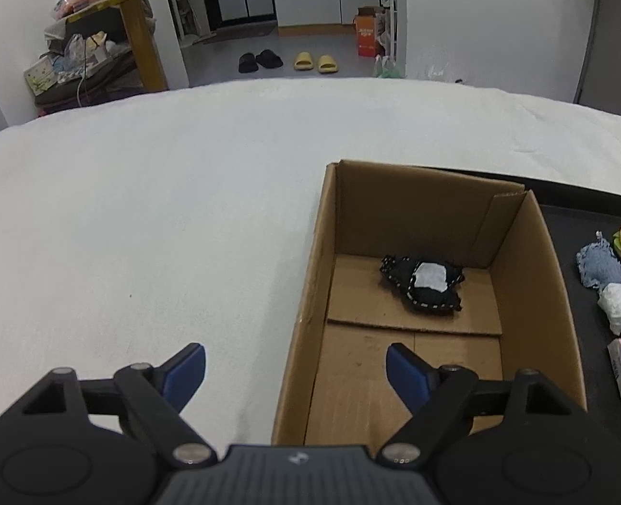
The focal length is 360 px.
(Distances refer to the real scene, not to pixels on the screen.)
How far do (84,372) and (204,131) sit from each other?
1.297 feet

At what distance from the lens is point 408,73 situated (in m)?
1.411

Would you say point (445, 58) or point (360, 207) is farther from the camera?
point (445, 58)

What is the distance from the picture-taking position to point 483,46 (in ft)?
4.122

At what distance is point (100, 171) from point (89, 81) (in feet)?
2.977

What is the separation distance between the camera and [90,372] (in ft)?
0.851

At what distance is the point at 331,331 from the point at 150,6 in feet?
5.524

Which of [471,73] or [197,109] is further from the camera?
[471,73]

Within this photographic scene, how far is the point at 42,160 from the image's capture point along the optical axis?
55.1 cm

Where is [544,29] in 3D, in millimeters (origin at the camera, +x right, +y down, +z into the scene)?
(1057, -1009, 1105)

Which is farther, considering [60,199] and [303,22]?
[303,22]

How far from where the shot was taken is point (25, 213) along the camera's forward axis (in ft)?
1.421

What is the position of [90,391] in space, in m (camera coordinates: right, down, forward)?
(-0.060, 0.038, 0.079)

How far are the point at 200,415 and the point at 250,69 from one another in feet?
6.752

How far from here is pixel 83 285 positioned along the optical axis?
327 mm

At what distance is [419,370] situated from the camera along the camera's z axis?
10.6 cm

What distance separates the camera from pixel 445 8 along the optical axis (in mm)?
1162

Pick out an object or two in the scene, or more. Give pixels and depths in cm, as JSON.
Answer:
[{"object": "cardboard box", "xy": [545, 289], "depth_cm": 18.7}, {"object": "white table", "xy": [134, 213], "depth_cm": 39.9}]
